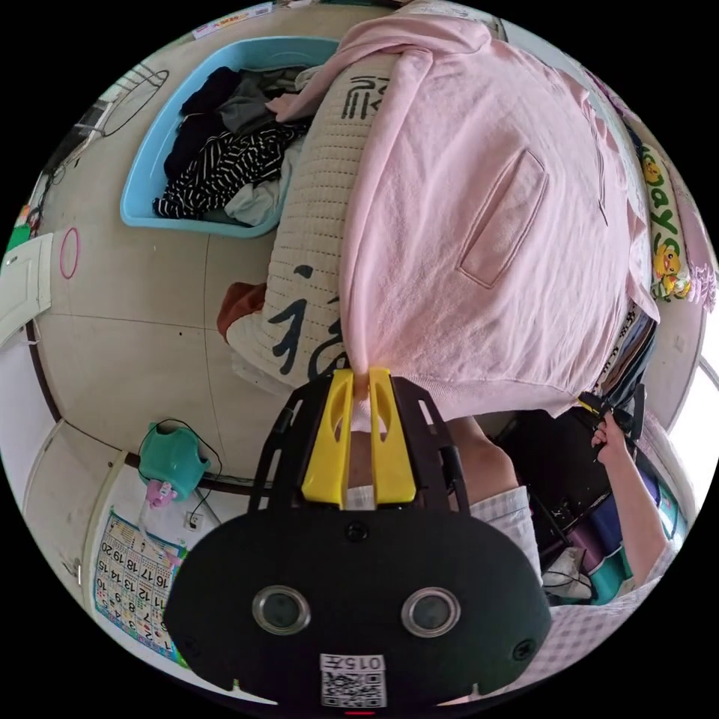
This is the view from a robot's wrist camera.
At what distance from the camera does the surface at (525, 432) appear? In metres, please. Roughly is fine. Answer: 1.26 metres
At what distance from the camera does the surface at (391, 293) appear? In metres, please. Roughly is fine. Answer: 0.16 metres
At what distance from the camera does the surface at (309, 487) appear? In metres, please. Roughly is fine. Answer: 0.06 metres
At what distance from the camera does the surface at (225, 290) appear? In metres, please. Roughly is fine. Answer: 0.56 metres
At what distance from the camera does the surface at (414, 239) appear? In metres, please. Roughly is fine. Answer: 0.14 metres
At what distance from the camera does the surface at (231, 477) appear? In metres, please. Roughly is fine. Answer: 1.06 metres
